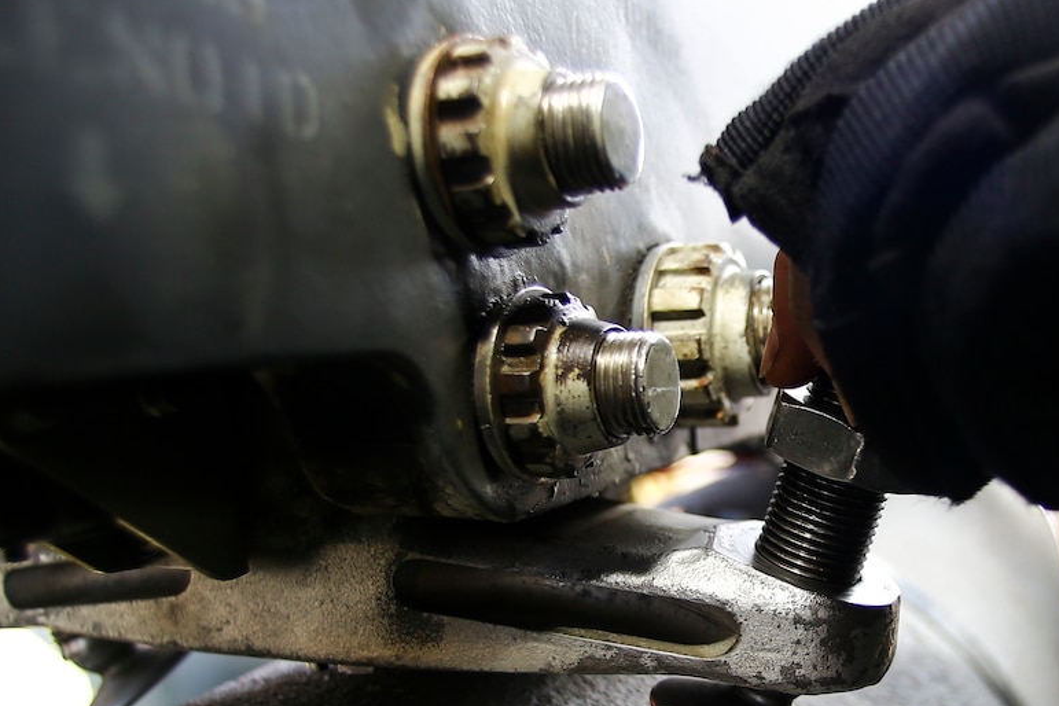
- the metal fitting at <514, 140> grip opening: 3.9 cm.
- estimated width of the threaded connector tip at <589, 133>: 2.0 cm.
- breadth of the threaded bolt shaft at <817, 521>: 2.3 cm.
